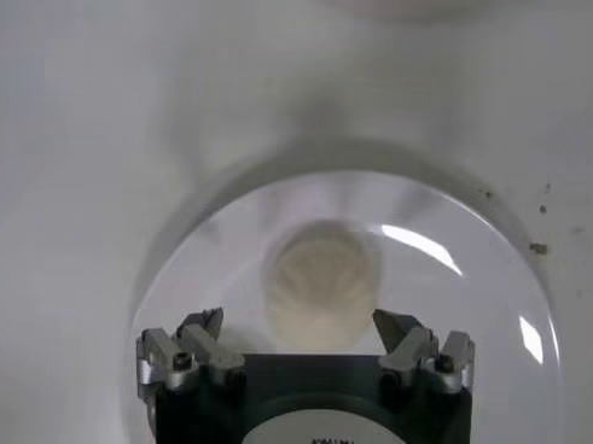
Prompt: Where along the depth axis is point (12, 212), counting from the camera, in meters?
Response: Approx. 0.283 m

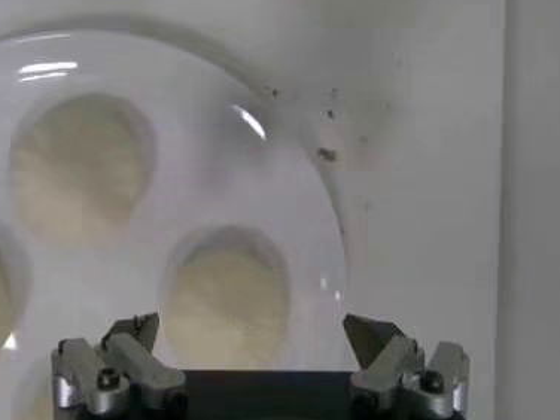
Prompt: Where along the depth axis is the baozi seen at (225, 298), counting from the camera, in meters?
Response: Approx. 0.326 m

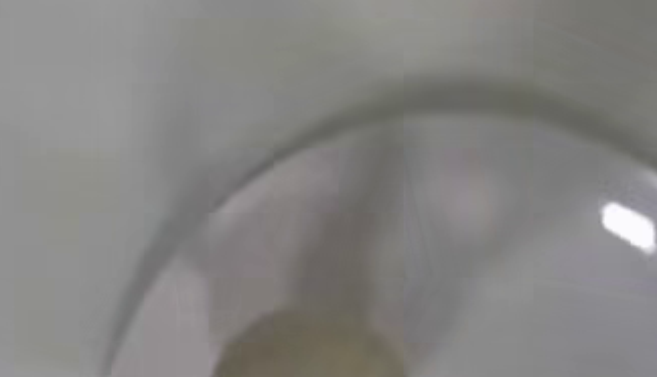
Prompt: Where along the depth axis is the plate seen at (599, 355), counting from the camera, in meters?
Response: Approx. 0.309 m

